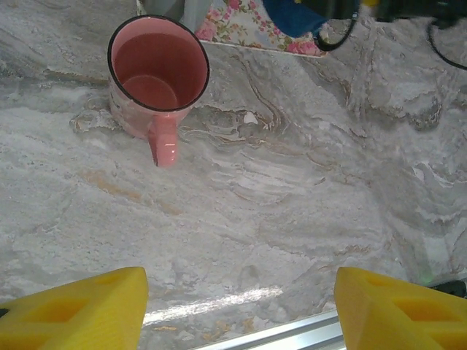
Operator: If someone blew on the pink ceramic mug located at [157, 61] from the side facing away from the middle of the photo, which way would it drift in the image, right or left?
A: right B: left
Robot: A
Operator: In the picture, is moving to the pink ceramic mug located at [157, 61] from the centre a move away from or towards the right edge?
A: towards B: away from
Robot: B
